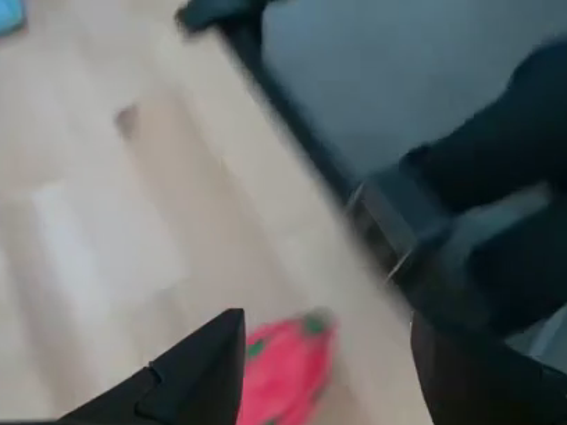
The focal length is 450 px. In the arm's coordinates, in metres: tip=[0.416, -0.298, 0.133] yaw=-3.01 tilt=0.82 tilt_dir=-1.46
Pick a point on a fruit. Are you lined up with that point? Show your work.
Fruit: at (281, 382)
Spot straight below the gripper: (313, 395)
Offset right in the image: about -0.013 m
Offset up in the image: about 0.005 m
Image right, in the arm's axes = (cos(yaw), sin(yaw)) = (cos(-3.01), sin(-3.01)) = (-0.991, -0.131)
Image up, in the arm's axes = (-sin(yaw), cos(yaw)) = (0.131, -0.991)
Move = offset right * image right + offset up * image up = -0.013 * (-0.991, -0.131) + 0.005 * (0.131, -0.991) = (0.014, -0.003) m
New position = tip + move = (0.416, -0.298) + (0.014, -0.003) = (0.430, -0.301) m
Length of the move = sqrt(0.014^2 + (-0.003)^2) = 0.014 m
Lined up (within 0.02 m)? 0.014 < 0.02, so yes
